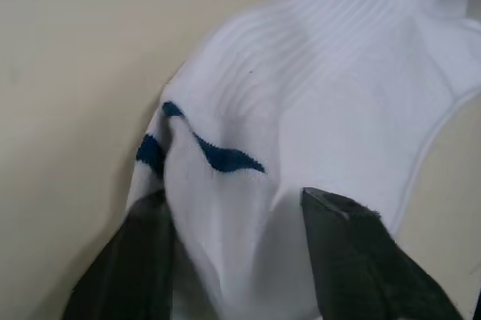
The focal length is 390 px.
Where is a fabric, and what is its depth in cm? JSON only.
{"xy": [326, 88], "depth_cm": 13.5}
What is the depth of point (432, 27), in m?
0.18
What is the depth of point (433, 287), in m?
0.06
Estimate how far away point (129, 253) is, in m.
0.07
